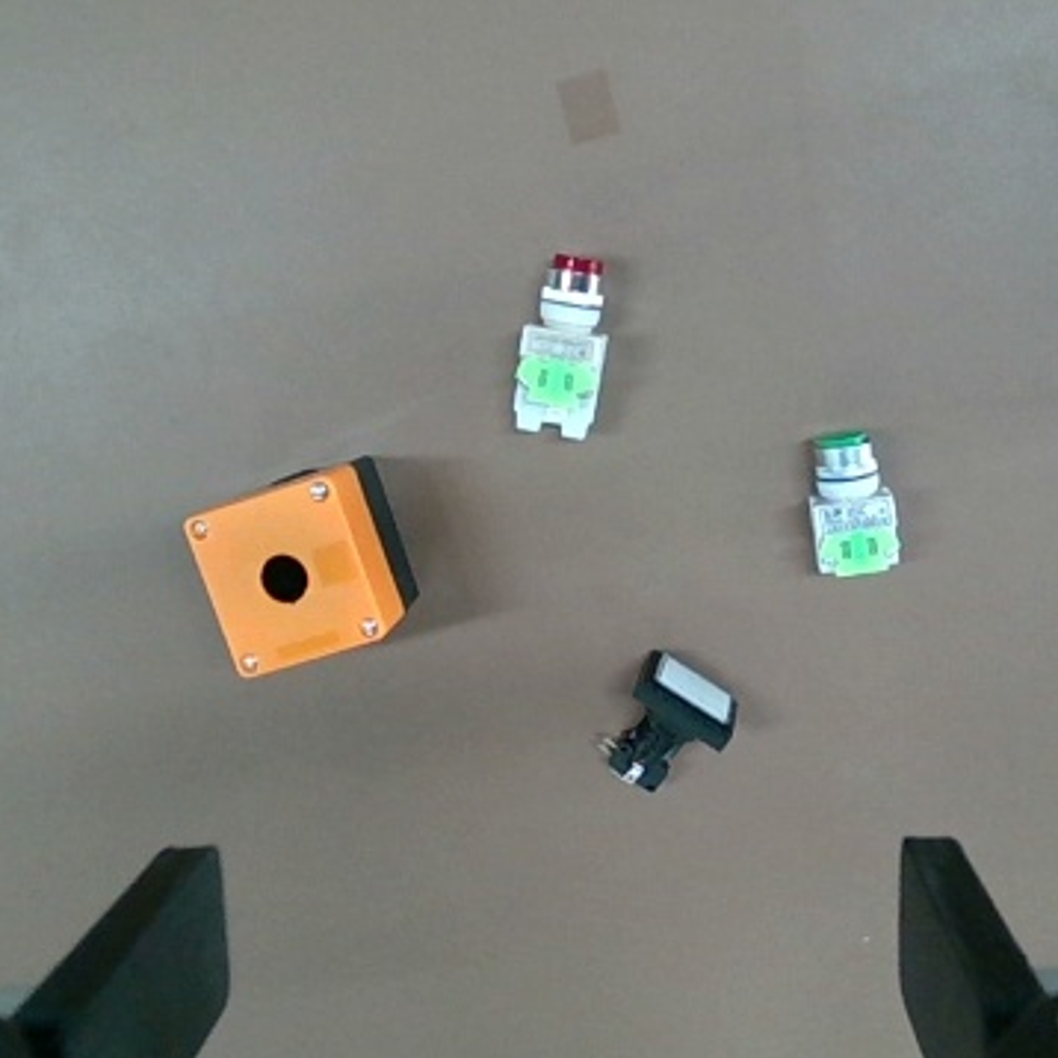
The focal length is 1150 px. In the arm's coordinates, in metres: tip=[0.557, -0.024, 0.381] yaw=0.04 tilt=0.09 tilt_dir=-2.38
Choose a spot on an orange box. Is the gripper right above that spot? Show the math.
Orange box: pixel (308, 571)
Spot straight below the gripper: (673, 448)
Error right in the picture: about -0.157 m
Error up in the picture: about -0.042 m
Picture right, in the arm's axes = (cos(yaw), sin(yaw)) = (cos(0.04), sin(0.04)) = (0.999, 0.040)
Picture up, in the arm's axes = (-sin(yaw), cos(yaw)) = (-0.040, 0.999)
Move = error right * picture right + error up * picture up = -0.157 * (0.999, 0.040) + (-0.042) * (-0.040, 0.999) = (-0.155, -0.048) m
New position = tip + move = (0.557, -0.024) + (-0.155, -0.048) = (0.402, -0.072) m
Distance to move = sqrt((-0.155)^2 + (-0.048)^2) = 0.162 m
Lined up (within 0.02 m)? 0.162 >= 0.02, so no
